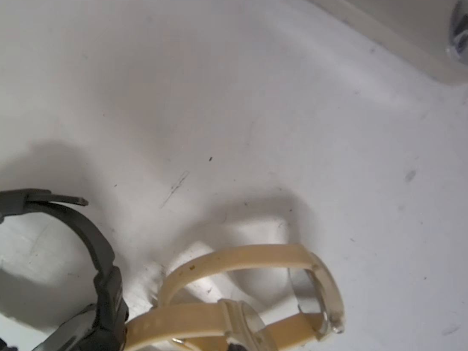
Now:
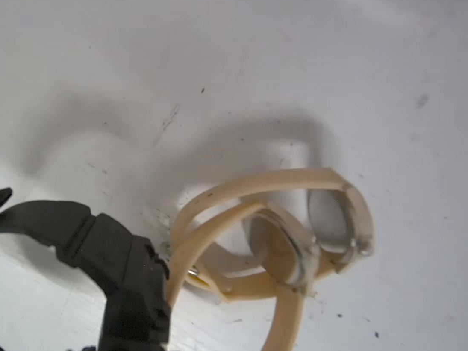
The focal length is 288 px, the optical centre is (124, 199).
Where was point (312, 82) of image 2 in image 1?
[313, 155]
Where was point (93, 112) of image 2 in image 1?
[104, 175]
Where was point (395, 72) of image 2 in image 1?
[388, 149]
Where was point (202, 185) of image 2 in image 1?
[203, 246]
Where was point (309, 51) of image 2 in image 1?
[311, 127]
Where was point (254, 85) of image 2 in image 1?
[258, 156]
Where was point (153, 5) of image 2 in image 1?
[166, 79]
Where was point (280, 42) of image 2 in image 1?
[285, 118]
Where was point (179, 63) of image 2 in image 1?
[189, 133]
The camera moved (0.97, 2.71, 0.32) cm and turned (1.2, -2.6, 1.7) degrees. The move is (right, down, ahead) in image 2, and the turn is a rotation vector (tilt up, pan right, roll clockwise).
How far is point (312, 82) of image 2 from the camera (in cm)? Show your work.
In image 1: (313, 155)
Lens distortion: small, but non-square pixels can throw off triangulation
Depth ≈ 11.8 cm
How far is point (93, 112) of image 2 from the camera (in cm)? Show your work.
In image 1: (104, 175)
Lens distortion: small, but non-square pixels can throw off triangulation
Depth ≈ 12.1 cm
